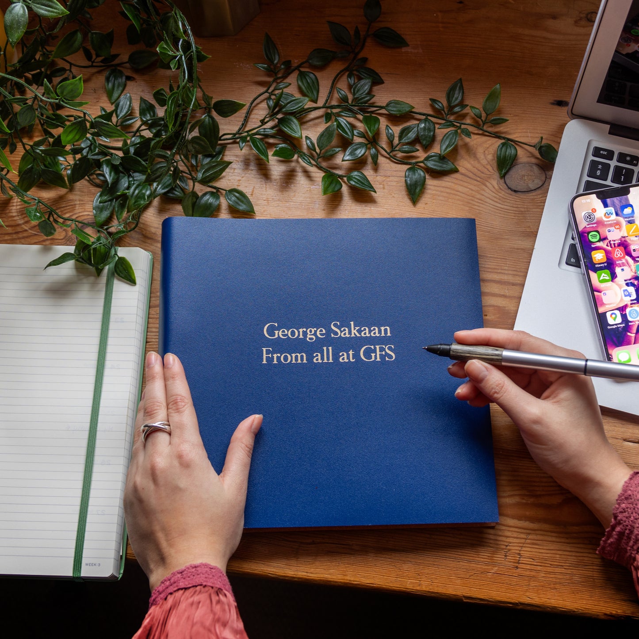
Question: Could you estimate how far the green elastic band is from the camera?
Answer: Approx. 59.2 cm.

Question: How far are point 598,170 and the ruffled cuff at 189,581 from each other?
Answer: Approx. 45.8 cm.

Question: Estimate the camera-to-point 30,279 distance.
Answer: Approx. 62.6 cm.

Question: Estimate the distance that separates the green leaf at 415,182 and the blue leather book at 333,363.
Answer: Approx. 17.4 cm.

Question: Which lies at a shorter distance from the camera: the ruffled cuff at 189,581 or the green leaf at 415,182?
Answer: The ruffled cuff.

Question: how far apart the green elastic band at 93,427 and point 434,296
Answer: Approx. 28.6 cm.

